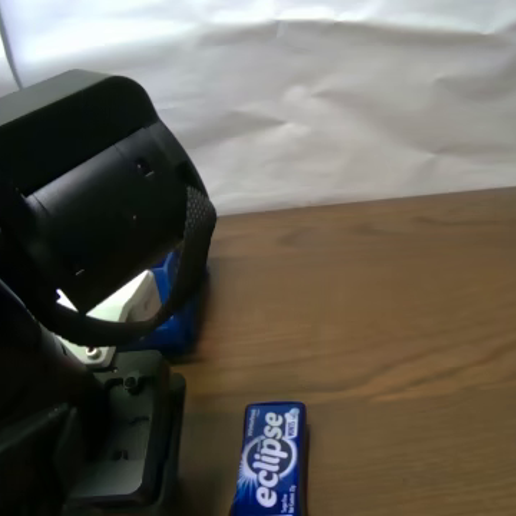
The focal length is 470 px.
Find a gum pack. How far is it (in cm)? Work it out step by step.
Location: (271, 457)
Edges: (241, 458), (306, 458)
Apparent span = 306 - 241 = 65 px
Physical span ≈ 3.6 cm
Depth = focal length * physical span / apparent span = 470 * 3.6 / 65 = 26.0 cm
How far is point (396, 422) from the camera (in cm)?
30.9
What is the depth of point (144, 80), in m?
0.530
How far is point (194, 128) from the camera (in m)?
0.561
